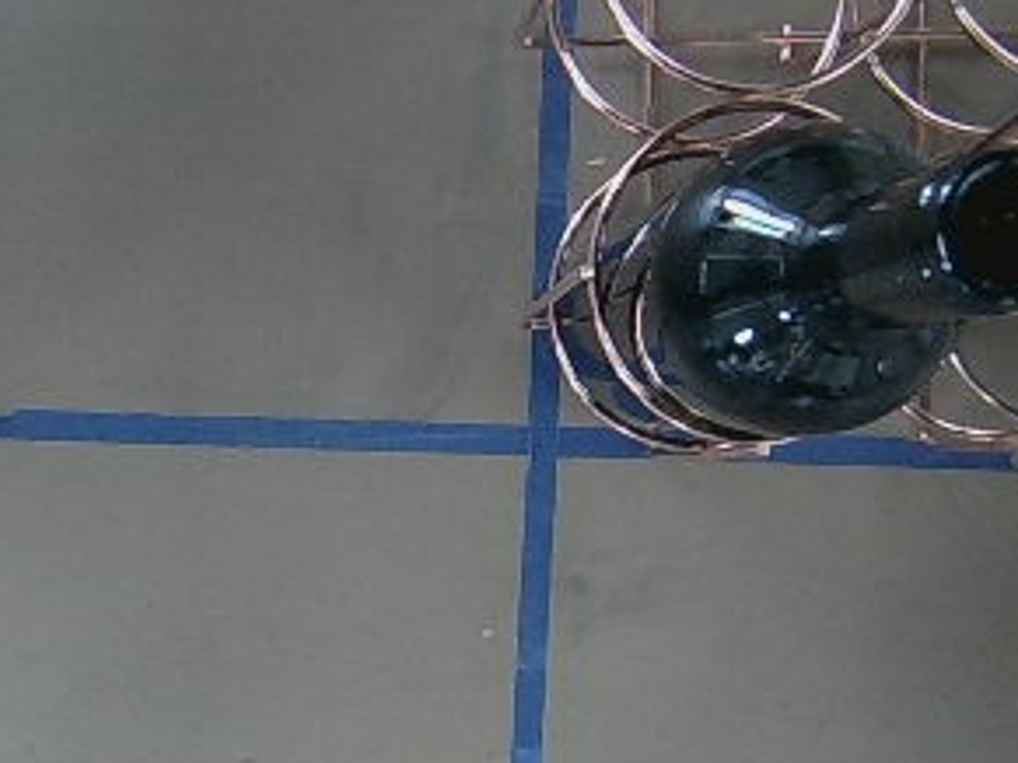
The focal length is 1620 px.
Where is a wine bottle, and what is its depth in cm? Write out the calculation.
Location: (823, 260)
Endpoints: (759, 137), (934, 364)
Apparent span = sqrt((934 - 759)^2 + (364 - 137)^2) = 287 px
Actual span: about 6.4 cm
Distance from the camera = focal length * actual span / apparent span = 1620 * 6.4 / 287 = 36.1 cm
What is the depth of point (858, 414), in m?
0.37
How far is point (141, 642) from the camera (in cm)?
53.5
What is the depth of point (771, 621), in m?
0.53
